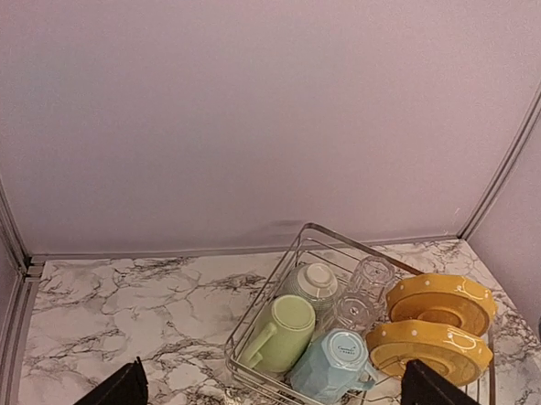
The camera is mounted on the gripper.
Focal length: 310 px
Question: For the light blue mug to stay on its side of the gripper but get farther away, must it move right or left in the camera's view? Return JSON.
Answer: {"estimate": "right"}

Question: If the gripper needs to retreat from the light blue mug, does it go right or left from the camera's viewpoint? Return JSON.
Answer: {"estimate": "left"}

